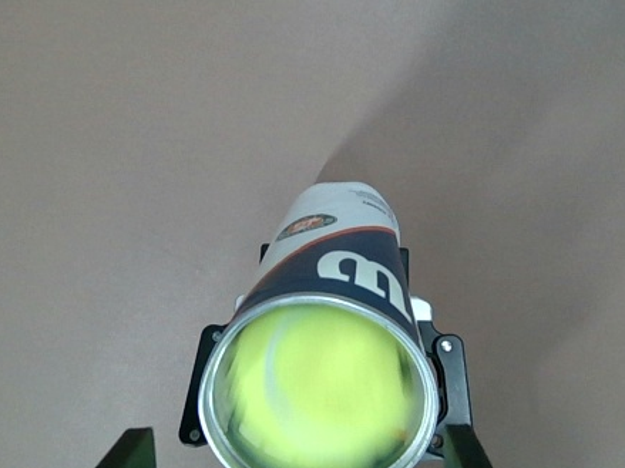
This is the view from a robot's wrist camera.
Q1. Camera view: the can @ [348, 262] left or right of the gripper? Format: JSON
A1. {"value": "right"}

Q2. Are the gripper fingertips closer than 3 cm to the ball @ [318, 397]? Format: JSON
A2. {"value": true}

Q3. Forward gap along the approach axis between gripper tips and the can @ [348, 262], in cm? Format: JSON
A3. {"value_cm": 2}

